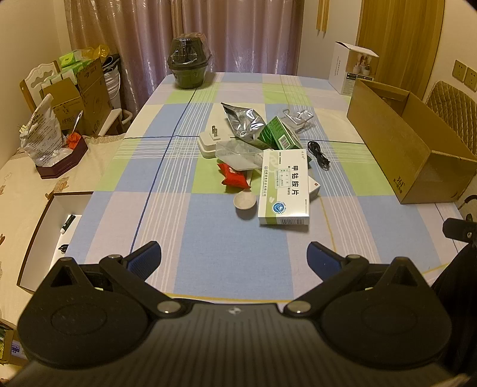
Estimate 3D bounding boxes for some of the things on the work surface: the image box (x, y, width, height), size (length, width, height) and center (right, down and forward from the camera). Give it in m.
- white cardboard box: [258, 149, 51, 76], [0.117, 0.070, 0.060], [0.068, -0.007, 0.336] m
- red snack packet: [218, 163, 32, 26], [0.053, 0.042, 0.024], [-0.009, -0.029, 0.378] m

